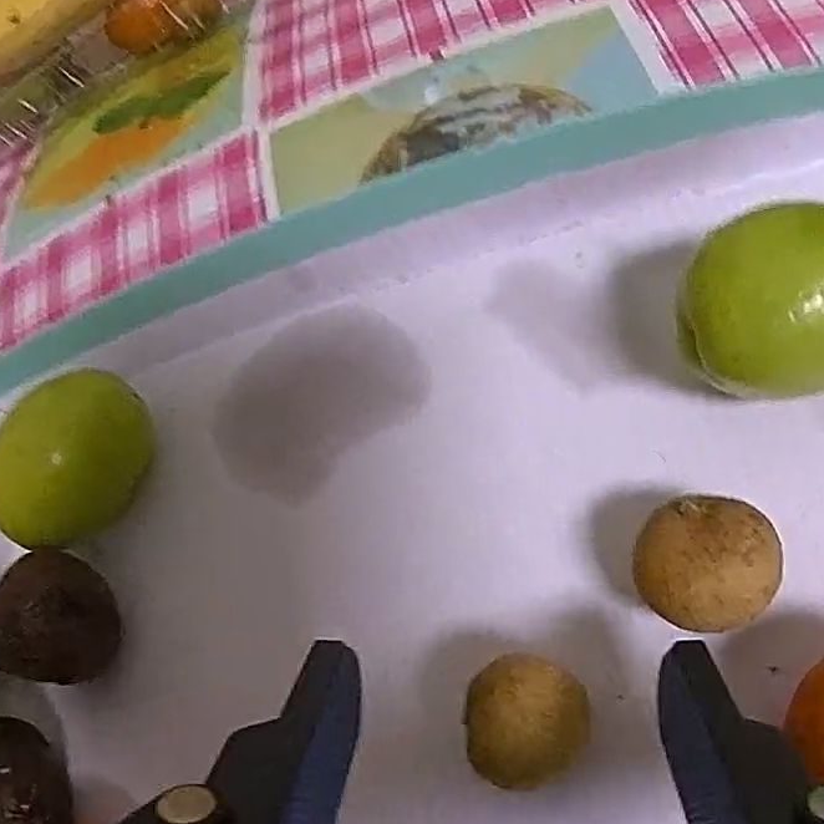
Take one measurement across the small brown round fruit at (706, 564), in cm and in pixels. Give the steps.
Physical size ≈ 2.7 cm
Opposite edges: (632, 564), (782, 564)
Size in pixels = 782 - 632 = 150 px
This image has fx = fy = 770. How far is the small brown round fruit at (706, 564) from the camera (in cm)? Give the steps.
Depth = focal length × physical size / size in pixels = 770 × 2.7 / 150 = 13.9 cm
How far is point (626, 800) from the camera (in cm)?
13.6
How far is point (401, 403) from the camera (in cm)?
17.9
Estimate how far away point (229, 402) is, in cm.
19.3
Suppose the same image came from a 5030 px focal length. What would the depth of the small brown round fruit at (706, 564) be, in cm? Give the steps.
Depth = focal length × physical size / size in pixels = 5030 × 2.7 / 150 = 90.5 cm
